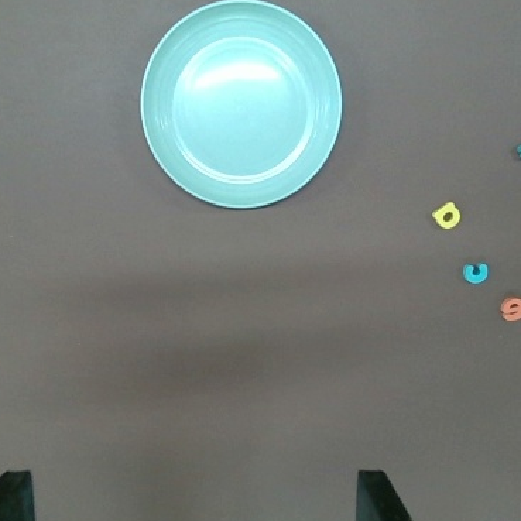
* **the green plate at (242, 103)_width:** 20 centimeters.
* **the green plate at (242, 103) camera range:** 55 centimeters.
